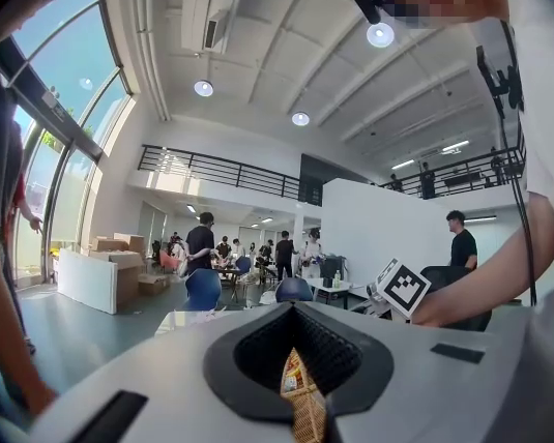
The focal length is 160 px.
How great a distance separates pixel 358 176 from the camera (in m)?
6.772

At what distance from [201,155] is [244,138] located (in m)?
1.532

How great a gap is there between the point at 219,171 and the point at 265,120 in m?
2.553

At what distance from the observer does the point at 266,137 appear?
5128 millimetres

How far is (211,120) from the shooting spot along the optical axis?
4.440 metres

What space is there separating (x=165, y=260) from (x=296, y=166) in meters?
5.841

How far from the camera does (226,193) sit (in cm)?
435.9

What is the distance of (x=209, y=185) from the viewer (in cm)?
420.4

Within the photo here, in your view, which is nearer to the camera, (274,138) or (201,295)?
(201,295)

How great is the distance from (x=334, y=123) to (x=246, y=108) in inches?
135.78

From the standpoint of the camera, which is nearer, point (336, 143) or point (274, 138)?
point (274, 138)

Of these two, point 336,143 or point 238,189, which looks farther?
point 336,143

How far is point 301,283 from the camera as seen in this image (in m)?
1.830

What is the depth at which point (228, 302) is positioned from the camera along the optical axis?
271.7 centimetres

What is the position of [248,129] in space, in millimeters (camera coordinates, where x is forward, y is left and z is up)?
(4864, 1002, 3083)

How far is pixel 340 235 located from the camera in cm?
444.5

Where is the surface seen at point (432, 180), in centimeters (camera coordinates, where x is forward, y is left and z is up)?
(332.5, -454.3, 128.3)

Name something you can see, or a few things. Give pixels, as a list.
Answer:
- packet (294, 374)
- basket (310, 417)
